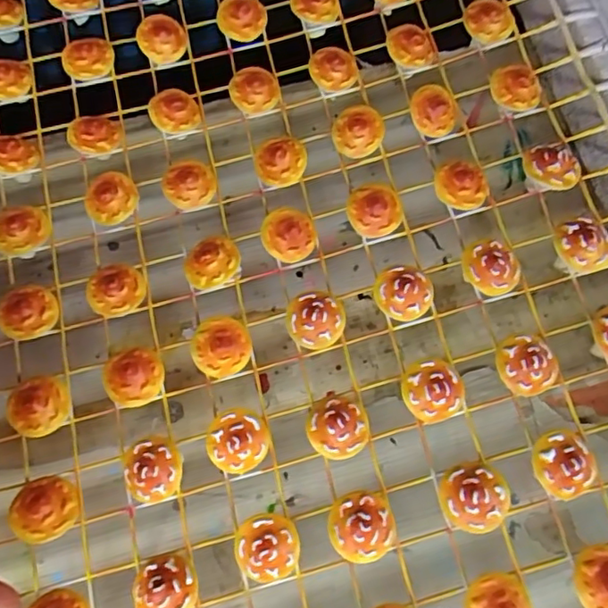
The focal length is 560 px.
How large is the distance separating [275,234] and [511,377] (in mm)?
91

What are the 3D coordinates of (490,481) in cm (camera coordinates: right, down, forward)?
(5.6, 5.3, 16.7)

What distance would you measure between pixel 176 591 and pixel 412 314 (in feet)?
0.366

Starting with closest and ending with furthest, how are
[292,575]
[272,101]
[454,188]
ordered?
[292,575] < [454,188] < [272,101]

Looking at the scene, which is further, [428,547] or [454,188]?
[428,547]

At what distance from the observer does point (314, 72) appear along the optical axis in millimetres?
218

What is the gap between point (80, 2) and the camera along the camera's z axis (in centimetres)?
23.1

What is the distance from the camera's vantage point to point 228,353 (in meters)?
0.186

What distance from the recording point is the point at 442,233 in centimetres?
22.9

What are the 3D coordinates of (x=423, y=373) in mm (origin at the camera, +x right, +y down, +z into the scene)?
(38, 22, 178)

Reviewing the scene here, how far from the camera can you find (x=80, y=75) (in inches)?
8.75

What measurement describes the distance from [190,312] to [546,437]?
0.137m

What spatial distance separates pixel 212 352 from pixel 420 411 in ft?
0.228

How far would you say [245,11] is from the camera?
8.83 inches

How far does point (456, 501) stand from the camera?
167 mm

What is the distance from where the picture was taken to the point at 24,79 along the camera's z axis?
223 mm

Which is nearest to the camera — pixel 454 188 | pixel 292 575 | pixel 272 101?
pixel 292 575

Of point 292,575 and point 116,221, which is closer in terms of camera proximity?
point 292,575

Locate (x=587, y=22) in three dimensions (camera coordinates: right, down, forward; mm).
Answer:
(109, -108, 216)

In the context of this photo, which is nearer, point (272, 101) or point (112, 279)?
point (112, 279)

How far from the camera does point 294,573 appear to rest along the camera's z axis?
0.170 metres

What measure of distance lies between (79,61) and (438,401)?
0.186 m

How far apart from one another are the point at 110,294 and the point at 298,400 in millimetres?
80
